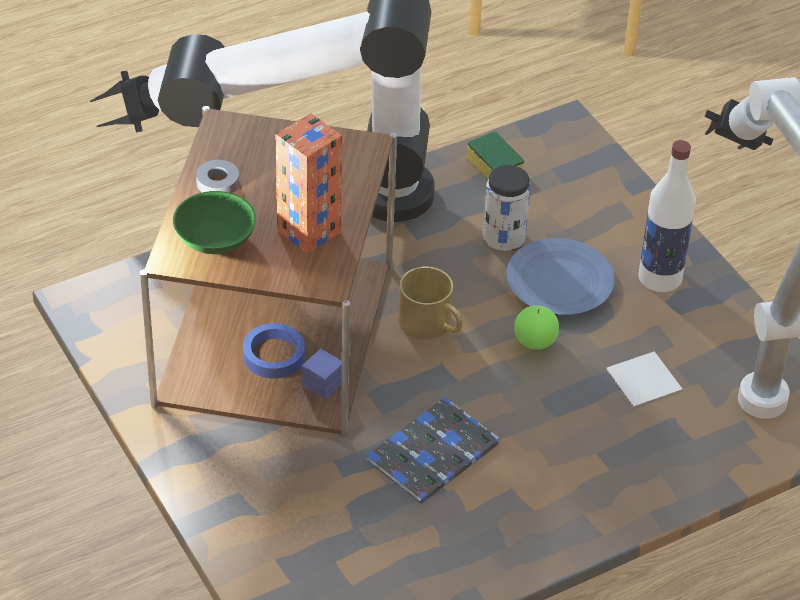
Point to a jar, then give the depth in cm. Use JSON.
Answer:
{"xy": [506, 208], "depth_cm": 366.6}

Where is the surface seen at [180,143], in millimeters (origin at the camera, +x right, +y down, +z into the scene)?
(-503, -359, 4918)

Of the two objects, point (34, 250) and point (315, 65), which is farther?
point (34, 250)

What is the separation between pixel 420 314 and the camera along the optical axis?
3550 mm

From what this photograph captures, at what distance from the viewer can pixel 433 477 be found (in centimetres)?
336.9

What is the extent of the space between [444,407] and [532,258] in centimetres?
38.4

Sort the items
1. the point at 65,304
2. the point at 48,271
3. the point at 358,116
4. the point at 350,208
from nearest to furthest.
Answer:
the point at 350,208, the point at 65,304, the point at 48,271, the point at 358,116

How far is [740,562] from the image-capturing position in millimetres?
4122

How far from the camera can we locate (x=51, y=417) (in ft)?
14.201

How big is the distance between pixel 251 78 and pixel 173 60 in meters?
0.138

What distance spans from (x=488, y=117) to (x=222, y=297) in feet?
5.021

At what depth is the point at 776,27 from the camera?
5.280 m

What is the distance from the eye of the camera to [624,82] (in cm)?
511.6

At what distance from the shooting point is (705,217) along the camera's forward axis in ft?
15.733

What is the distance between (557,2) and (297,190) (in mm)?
2250

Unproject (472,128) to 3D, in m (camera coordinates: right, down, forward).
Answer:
(0.169, -0.399, 4.984)

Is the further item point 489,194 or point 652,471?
point 489,194

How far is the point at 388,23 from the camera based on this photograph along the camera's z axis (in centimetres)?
349.6
